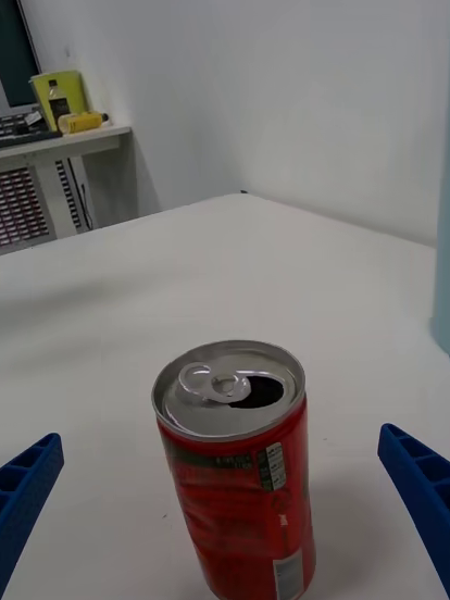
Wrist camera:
the surface at (199, 420) z-depth:
132mm
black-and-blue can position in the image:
not in the image
farther from viewpoint the surface at (400, 91) vs the can at (238, 480):
the surface at (400, 91)
estimated depth of the surface at (274, 541):
146mm
